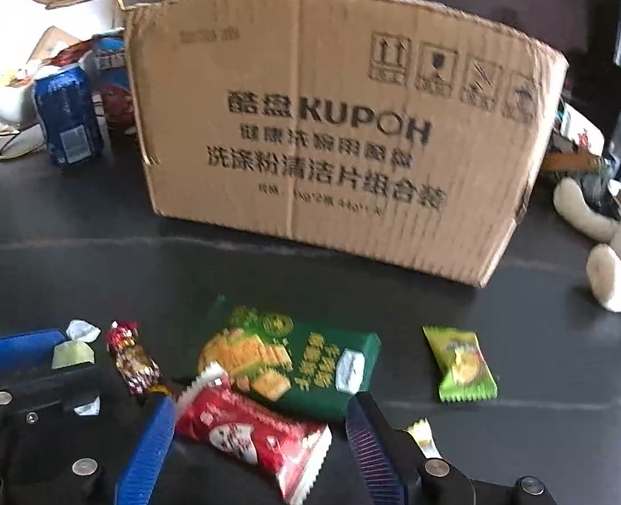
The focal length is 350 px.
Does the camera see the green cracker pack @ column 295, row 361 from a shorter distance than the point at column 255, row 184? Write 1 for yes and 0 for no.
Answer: 1
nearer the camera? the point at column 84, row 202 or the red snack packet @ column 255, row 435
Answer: red snack packet @ column 255, row 435
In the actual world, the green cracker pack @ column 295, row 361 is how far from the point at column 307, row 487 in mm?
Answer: 55
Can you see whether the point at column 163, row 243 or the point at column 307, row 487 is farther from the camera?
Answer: point at column 163, row 243
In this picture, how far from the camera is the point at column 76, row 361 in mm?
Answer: 120
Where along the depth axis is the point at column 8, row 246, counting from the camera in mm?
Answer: 211
